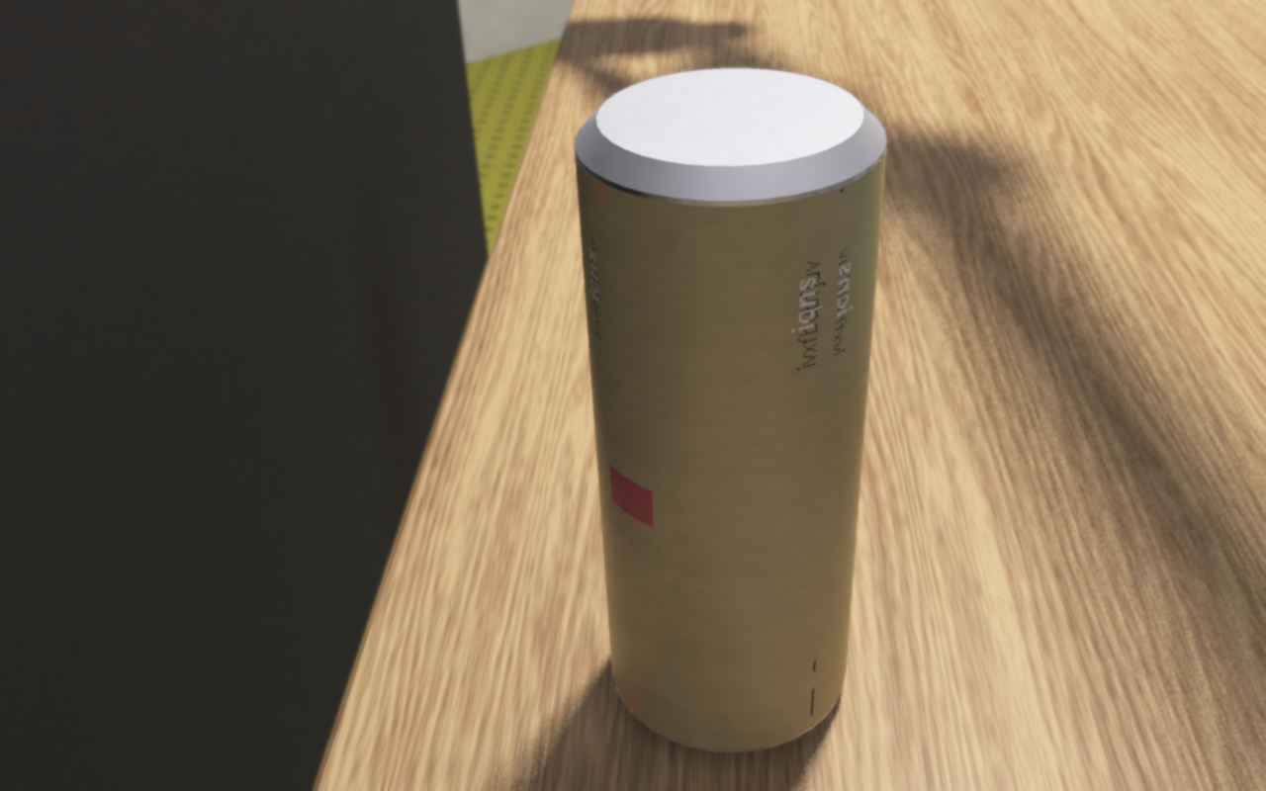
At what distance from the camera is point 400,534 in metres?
0.329

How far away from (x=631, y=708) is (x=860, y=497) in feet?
0.326

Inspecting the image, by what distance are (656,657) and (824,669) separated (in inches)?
1.40

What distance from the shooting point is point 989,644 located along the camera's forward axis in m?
0.286

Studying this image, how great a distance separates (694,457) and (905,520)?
0.126 metres

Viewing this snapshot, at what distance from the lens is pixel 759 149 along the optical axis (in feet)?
0.635

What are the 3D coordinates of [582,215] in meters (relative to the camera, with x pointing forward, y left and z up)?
(0.211, 0.009, 0.031)

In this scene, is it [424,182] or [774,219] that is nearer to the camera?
[774,219]

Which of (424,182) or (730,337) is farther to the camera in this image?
(424,182)

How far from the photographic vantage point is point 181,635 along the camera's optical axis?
0.476 meters

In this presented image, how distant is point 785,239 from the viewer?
19.2cm

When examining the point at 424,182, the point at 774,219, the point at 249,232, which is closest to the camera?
the point at 774,219

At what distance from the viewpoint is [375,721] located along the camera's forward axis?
0.899ft

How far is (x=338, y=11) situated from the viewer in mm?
678

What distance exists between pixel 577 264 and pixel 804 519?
0.244m

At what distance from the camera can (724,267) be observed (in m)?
0.194

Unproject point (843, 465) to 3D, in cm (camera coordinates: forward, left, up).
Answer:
(22.7, -3.9, -1.3)

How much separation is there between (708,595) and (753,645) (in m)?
0.016

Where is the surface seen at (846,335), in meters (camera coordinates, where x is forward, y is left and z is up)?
(0.210, -0.037, 0.010)

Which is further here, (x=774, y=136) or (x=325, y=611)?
(x=325, y=611)

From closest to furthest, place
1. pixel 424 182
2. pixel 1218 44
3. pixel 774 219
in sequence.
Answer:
pixel 774 219 < pixel 1218 44 < pixel 424 182

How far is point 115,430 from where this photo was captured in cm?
42.4

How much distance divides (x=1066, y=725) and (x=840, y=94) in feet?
0.479
